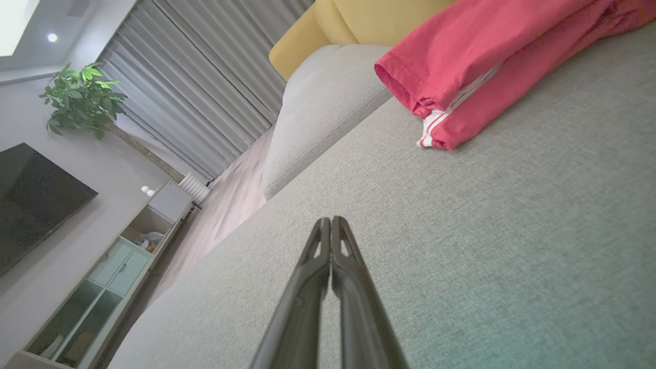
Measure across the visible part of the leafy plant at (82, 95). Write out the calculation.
Real size ≈ 66.5 cm
Endpoints: (79, 128), (86, 65)
Size in the image = √((86 - 79)² + (128 - 65)²) = 63 px
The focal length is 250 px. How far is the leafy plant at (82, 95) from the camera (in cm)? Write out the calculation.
Distance = focal length × real size / size in the image = 250 × 66.5 / 63 = 263.9 cm
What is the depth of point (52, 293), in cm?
170.3
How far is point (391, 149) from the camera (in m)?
0.27
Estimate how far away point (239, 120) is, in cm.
355.2
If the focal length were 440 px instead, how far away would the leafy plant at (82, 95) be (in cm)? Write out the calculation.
Distance = focal length × real size / size in the image = 440 × 66.5 / 63 = 464.4 cm
